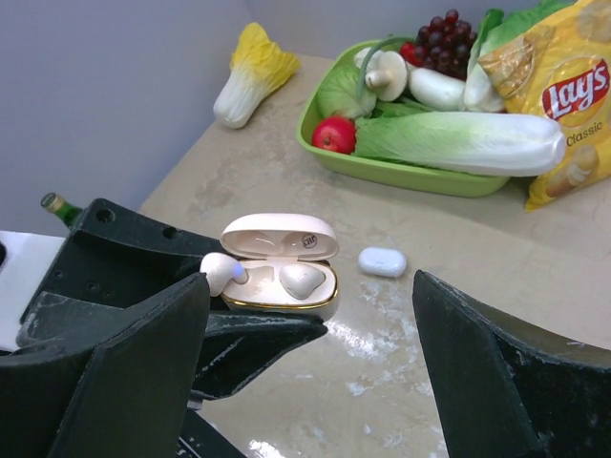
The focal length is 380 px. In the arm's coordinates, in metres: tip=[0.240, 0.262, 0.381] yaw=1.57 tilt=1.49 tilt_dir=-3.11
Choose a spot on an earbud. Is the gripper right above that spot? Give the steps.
Earbud: at (300, 279)
Spot straight below the gripper: (317, 292)
Offset right in the image ≈ -0.006 m
Offset up in the image ≈ 0.004 m
Image right, in the arm's axes = (cos(yaw), sin(yaw)) = (cos(1.57), sin(1.57)) = (0.001, 1.000)
Image up, in the arm's axes = (-sin(yaw), cos(yaw)) = (-1.000, 0.001)
Move = offset right · image right + offset up · image up = -0.006 · (0.001, 1.000) + 0.004 · (-1.000, 0.001) = (-0.004, -0.006) m
Goal = tip + move = (0.240, 0.262) + (-0.004, -0.006) = (0.236, 0.256) m
Length of the move = √((-0.004)² + (-0.006)²) = 0.007 m
Lined up (within 0.02 m)? 0.007 < 0.02, so yes
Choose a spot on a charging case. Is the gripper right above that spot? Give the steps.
Charging case: at (265, 240)
Spot straight below the gripper: (317, 292)
Offset right in the image ≈ -0.021 m
Offset up in the image ≈ 0.022 m
Image right, in the arm's axes = (cos(yaw), sin(yaw)) = (cos(1.57), sin(1.57)) = (0.001, 1.000)
Image up, in the arm's axes = (-sin(yaw), cos(yaw)) = (-1.000, 0.001)
Move = offset right · image right + offset up · image up = -0.021 · (0.001, 1.000) + 0.022 · (-1.000, 0.001) = (-0.022, -0.021) m
Goal = tip + move = (0.240, 0.262) + (-0.022, -0.021) = (0.218, 0.241) m
Length of the move = √((-0.022)² + (-0.021)²) = 0.030 m
Lined up (within 0.02 m)? 0.030 ≥ 0.02, so no
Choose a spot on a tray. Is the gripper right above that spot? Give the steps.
Tray: at (440, 181)
Spot straight below the gripper: (317, 292)
Offset right in the image ≈ 0.097 m
Offset up in the image ≈ 0.292 m
Image right, in the arm's axes = (cos(yaw), sin(yaw)) = (cos(1.57), sin(1.57)) = (0.001, 1.000)
Image up, in the arm's axes = (-sin(yaw), cos(yaw)) = (-1.000, 0.001)
Move = offset right · image right + offset up · image up = 0.097 · (0.001, 1.000) + 0.292 · (-1.000, 0.001) = (-0.292, 0.097) m
Goal = tip + move = (0.240, 0.262) + (-0.292, 0.097) = (-0.052, 0.359) m
Length of the move = √((-0.292)² + 0.097²) = 0.308 m
Lined up (within 0.02 m)? 0.308 ≥ 0.02, so no
